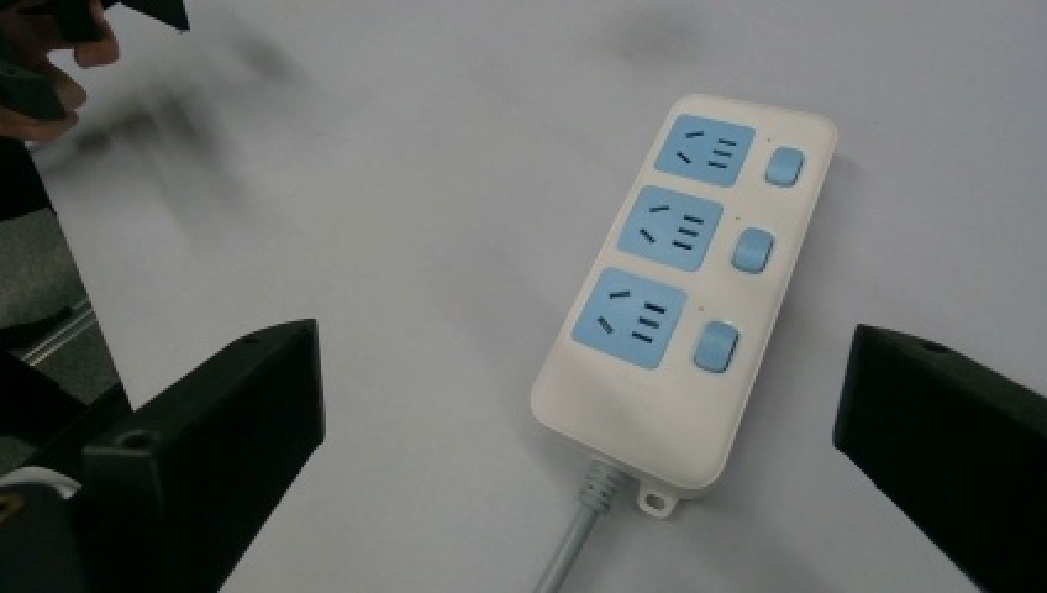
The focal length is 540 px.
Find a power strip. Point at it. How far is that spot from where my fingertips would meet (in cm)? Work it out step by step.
Where the fingertips would meet: pixel (565, 327), depth ≈ 11.2 cm
Power strip: pixel (685, 290), depth ≈ 20.1 cm
Forward = object depth − fingertip depth = 20.1 − 11.2 = 8.9 cm
Right of the fingertips ≈ 5.2 cm
Down from the fingertips ≈ -0.9 cm
Total distance = √(forward² + right² + down²) = √(8.9² + 5.2² + (-0.9)²) = 10.3 cm
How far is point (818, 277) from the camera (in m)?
0.222
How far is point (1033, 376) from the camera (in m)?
0.187
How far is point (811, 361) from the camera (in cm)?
20.7
